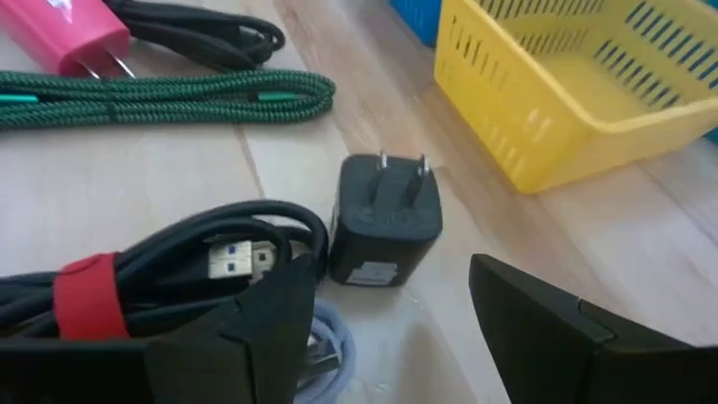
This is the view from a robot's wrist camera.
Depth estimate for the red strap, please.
98 mm
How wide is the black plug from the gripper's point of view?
35 mm
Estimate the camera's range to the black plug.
113 mm
